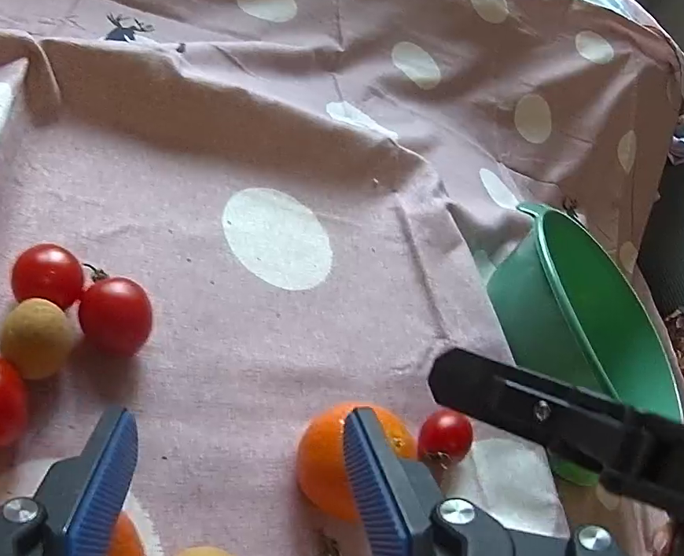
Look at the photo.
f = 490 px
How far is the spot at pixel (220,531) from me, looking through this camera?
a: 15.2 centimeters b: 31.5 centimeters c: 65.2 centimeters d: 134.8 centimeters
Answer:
a
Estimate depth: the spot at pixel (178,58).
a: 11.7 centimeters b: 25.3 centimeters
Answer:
b
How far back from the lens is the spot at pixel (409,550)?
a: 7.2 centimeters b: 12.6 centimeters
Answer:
a
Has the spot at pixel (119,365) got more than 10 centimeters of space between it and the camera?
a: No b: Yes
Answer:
b
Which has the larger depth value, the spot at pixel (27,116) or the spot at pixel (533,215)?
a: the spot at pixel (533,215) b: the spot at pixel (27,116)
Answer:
a
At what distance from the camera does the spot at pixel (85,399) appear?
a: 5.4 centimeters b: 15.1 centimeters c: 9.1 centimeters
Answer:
b
